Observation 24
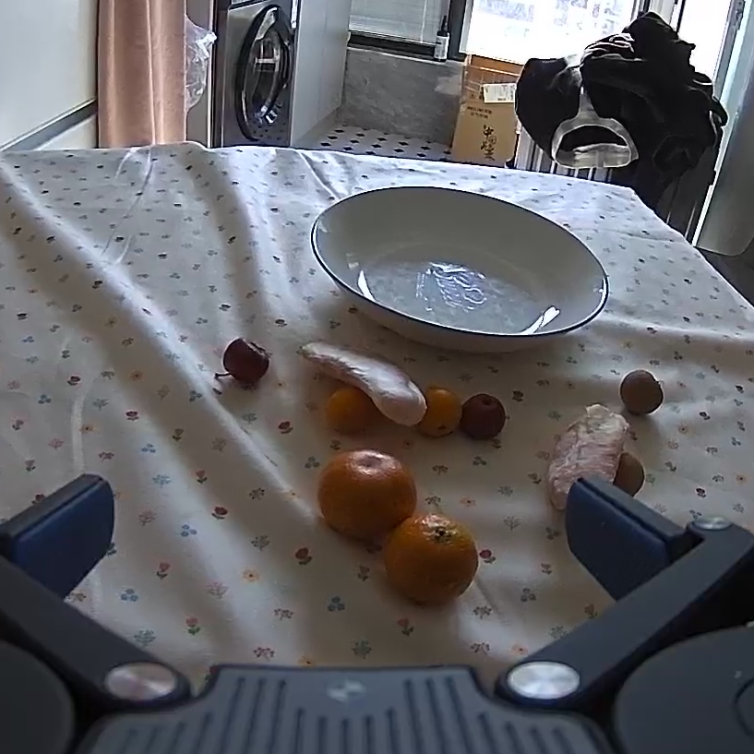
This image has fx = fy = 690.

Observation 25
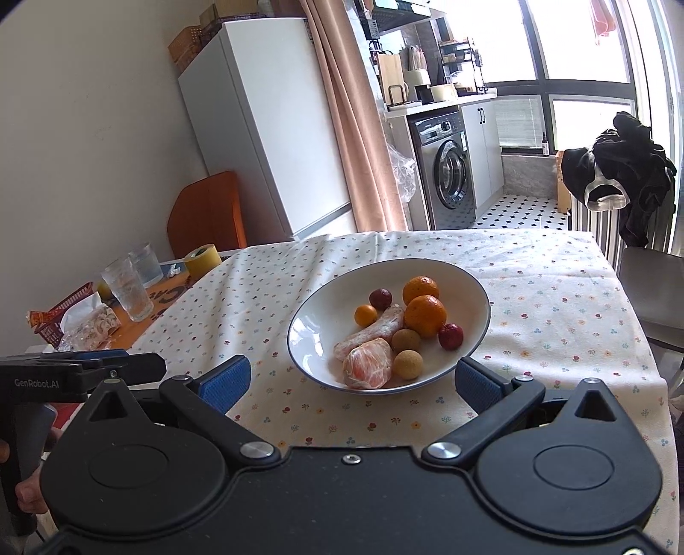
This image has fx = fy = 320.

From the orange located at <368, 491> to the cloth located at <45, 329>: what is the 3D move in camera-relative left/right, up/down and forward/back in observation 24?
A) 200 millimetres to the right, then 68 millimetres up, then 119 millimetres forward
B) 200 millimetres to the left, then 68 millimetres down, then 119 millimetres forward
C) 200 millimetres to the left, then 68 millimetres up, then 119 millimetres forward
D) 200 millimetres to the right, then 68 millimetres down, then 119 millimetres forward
C) 200 millimetres to the left, then 68 millimetres up, then 119 millimetres forward
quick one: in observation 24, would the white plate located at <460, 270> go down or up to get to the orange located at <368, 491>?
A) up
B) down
B) down
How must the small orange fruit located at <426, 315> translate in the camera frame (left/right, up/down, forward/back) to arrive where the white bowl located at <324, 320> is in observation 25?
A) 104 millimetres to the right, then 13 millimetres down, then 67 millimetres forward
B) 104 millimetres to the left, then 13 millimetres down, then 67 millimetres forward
B) 104 millimetres to the left, then 13 millimetres down, then 67 millimetres forward
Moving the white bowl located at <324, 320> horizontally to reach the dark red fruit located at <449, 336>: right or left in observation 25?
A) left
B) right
B) right
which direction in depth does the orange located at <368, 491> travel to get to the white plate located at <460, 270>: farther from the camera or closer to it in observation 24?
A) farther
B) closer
A) farther
